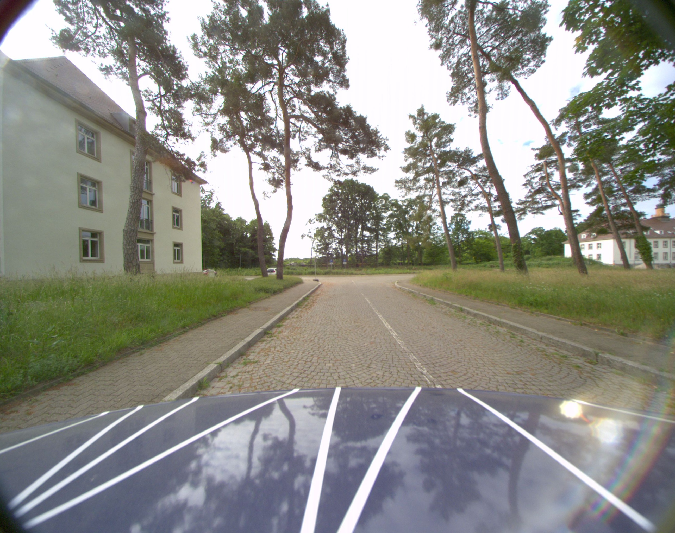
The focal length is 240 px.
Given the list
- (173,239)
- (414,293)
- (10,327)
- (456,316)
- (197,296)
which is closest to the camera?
(10,327)

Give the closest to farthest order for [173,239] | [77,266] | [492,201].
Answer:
[77,266]
[173,239]
[492,201]

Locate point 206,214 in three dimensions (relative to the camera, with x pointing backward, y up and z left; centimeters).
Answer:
(-5166, 1183, 2876)

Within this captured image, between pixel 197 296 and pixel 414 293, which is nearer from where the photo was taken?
pixel 197 296

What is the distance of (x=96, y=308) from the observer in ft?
16.6

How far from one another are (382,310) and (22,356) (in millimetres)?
8358

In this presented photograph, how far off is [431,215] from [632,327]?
27695 millimetres

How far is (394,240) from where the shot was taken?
79449mm

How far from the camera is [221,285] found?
826 cm

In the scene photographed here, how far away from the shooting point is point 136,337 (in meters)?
4.55

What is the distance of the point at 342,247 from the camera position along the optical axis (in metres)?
75.4

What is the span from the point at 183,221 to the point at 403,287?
23.6m

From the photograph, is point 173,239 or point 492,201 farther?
point 492,201

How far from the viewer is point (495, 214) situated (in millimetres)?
28452

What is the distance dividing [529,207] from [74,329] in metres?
47.6

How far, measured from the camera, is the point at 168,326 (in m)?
5.39

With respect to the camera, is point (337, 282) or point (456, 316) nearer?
point (456, 316)

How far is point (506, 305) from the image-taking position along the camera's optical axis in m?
8.25

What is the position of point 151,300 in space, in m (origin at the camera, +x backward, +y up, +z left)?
(-6.65, -0.88, 5.26)

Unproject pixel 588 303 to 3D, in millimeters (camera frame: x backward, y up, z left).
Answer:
(-6544, -938, -6905)

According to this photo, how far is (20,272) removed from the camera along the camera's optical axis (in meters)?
12.4

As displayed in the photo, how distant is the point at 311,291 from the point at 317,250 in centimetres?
6025

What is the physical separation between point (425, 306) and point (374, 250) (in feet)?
211
